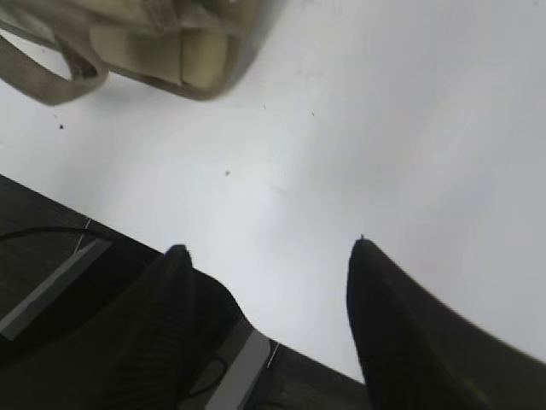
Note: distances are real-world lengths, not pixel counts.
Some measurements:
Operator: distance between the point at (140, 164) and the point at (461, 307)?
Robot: 276 mm
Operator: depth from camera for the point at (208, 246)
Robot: 338 mm
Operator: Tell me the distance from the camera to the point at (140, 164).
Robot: 341 mm
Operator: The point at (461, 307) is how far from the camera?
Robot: 323 mm
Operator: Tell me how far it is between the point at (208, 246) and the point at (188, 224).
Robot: 24 mm
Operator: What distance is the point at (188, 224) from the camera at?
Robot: 339 mm
